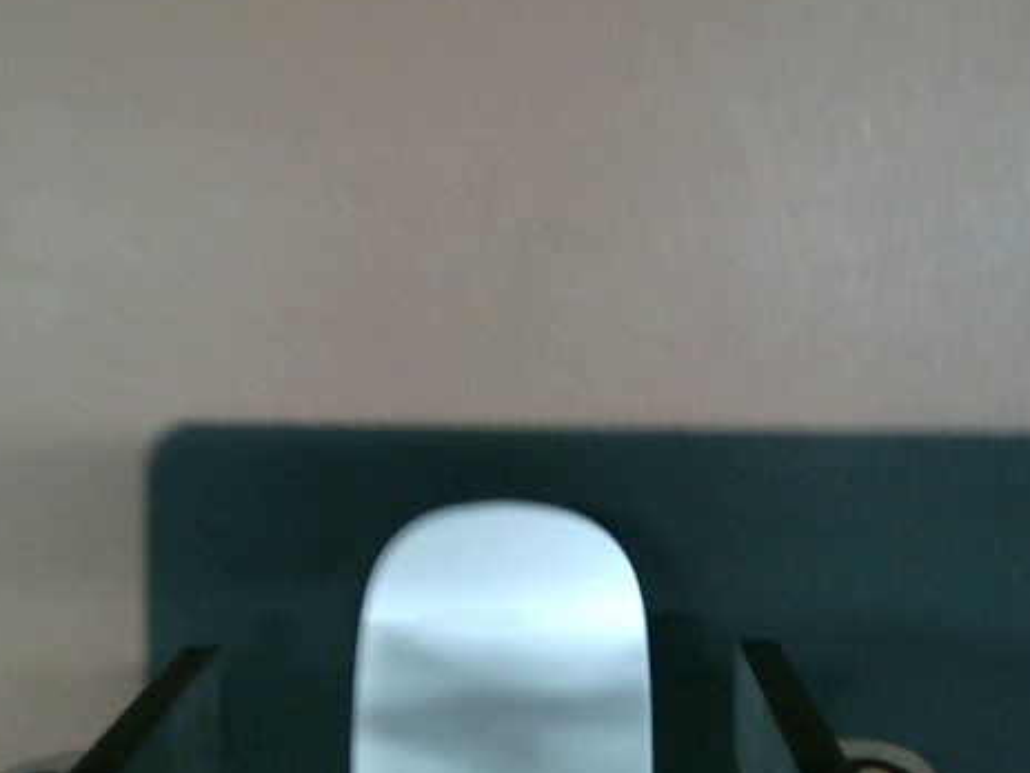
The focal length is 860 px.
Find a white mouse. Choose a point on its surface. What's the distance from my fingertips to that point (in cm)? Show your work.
Where the fingertips would meet: pixel (485, 659), depth: about 16.4 cm
White mouse: pixel (502, 683), depth: about 16.5 cm
Forward = object depth - fingertip depth = 16.5 - 16.4 = 0.1 cm
Right of the fingertips: about 0.3 cm
Down from the fingertips: about 0.5 cm
Distance = sqrt(forward^2 + right^2 + down^2) = sqrt(0.1^2 + 0.3^2 + 0.5^2) = 0.6 cm
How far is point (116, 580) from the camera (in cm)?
19.0
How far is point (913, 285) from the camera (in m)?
0.173
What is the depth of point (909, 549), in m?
0.173
